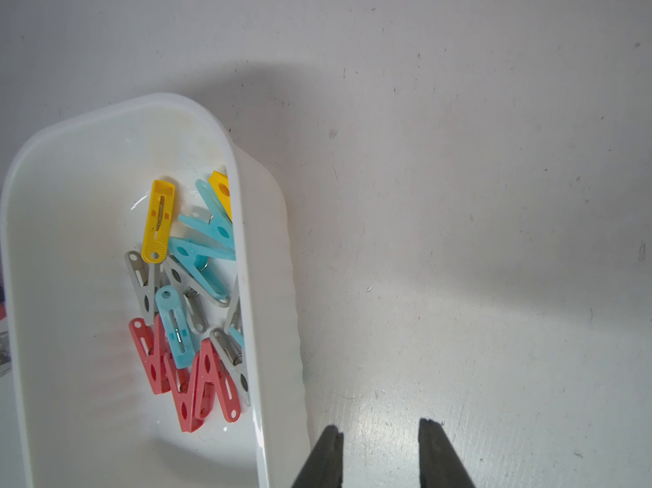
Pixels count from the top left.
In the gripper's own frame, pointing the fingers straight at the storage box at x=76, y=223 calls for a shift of 190mm left and 23mm up.
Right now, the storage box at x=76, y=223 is 227mm from the gripper tips.
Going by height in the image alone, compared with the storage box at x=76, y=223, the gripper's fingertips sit lower.
